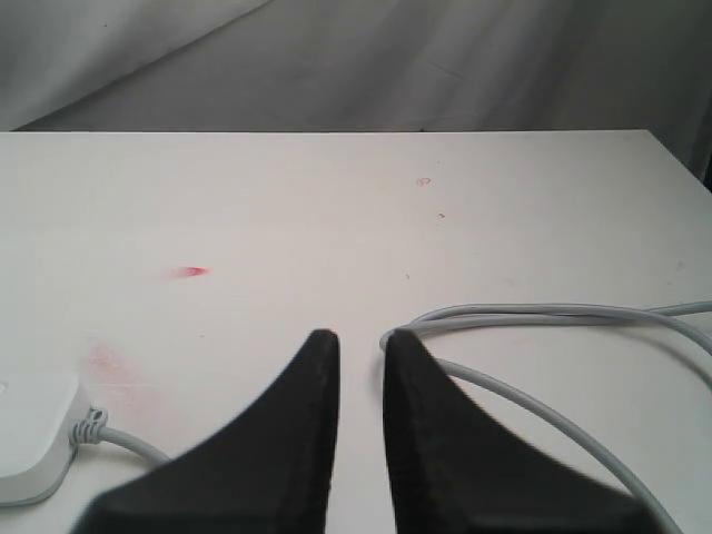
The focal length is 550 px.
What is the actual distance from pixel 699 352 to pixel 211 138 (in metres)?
0.54

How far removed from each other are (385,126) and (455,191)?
463mm

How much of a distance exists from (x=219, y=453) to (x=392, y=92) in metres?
0.93

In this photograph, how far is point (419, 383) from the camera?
0.09 metres

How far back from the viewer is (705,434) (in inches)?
12.30

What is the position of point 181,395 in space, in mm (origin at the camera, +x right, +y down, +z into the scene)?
(-105, 92, 335)

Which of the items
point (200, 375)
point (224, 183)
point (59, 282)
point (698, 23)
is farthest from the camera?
point (698, 23)

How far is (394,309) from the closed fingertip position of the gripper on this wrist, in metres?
0.28

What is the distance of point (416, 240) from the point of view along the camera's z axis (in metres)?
0.48

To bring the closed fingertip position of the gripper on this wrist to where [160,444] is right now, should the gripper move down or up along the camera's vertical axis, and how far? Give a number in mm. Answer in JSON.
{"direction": "down", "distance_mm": 78}

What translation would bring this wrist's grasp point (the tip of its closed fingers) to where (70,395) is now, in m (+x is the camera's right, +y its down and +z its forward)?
(-0.158, 0.050, 0.185)

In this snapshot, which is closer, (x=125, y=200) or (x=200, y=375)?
(x=200, y=375)

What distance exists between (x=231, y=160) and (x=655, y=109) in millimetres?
732

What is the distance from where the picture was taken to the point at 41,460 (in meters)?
0.27

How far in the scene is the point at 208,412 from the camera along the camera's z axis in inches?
12.77

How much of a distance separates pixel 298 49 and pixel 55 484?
76.1 centimetres

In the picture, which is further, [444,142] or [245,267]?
[444,142]

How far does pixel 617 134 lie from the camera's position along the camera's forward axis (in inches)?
26.18

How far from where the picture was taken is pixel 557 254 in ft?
1.50

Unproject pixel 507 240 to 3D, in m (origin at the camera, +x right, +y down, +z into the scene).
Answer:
(0.132, -0.002, 0.475)

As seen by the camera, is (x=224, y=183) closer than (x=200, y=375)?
No

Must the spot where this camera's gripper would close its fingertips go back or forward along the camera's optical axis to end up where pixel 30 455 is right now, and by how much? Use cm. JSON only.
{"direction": "forward", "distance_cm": 14.9}

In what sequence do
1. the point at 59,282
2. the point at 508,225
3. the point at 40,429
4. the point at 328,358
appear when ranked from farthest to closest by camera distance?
the point at 508,225
the point at 59,282
the point at 40,429
the point at 328,358

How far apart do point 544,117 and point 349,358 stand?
74.8 centimetres

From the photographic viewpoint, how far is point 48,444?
27.5 centimetres

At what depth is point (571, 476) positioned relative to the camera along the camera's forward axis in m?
0.06

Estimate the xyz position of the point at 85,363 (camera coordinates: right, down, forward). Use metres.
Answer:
(-0.174, 0.077, 0.356)
